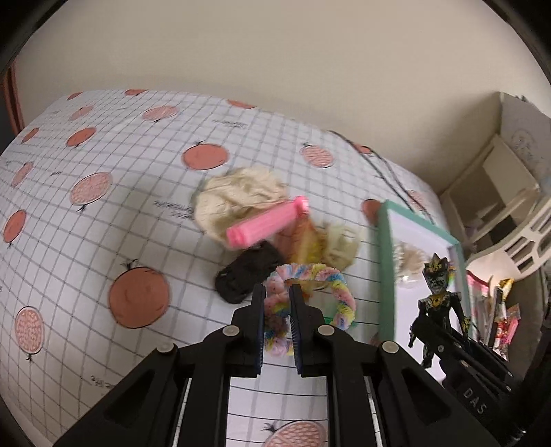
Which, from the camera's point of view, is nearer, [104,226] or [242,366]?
[242,366]

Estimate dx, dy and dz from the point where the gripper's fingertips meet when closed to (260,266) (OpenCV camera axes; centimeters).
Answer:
(-1.3, -0.7, 6.6)

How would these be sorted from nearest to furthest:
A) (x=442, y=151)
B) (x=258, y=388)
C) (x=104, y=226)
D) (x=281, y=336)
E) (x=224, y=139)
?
(x=281, y=336), (x=258, y=388), (x=104, y=226), (x=224, y=139), (x=442, y=151)

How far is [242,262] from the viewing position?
197 mm

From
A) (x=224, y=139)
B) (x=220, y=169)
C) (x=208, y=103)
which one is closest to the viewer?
(x=220, y=169)

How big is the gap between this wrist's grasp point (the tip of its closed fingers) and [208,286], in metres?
0.096

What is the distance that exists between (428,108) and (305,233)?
0.481 meters

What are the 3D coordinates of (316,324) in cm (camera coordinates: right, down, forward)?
(1.8, 3.7, 8.3)

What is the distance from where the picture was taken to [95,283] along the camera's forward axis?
0.522 feet

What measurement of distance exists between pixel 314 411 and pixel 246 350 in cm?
16.7

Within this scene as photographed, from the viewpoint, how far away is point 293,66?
347 mm

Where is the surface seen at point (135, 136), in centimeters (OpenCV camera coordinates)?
(-23.9, -17.2, 27.6)

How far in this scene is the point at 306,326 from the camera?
0.267 feet

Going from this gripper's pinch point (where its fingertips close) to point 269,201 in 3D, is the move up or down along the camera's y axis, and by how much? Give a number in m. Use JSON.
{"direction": "up", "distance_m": 0.074}

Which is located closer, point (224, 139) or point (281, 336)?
point (281, 336)

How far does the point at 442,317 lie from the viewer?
0.402 feet

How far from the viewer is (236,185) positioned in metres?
0.222

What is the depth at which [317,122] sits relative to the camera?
45.2 cm

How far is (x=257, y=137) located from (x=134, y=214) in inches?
9.50

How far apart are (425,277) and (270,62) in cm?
48.0

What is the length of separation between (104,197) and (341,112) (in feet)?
1.637

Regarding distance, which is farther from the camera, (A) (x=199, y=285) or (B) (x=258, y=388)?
(A) (x=199, y=285)

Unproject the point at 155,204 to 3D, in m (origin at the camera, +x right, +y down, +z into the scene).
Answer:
(-0.145, -0.040, 0.227)

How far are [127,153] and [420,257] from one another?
47.5 centimetres

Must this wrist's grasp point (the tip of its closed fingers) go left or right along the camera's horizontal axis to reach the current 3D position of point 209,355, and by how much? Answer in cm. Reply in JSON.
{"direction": "left", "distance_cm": 2.2}

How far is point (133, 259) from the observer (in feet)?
0.614

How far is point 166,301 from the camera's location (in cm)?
17.8
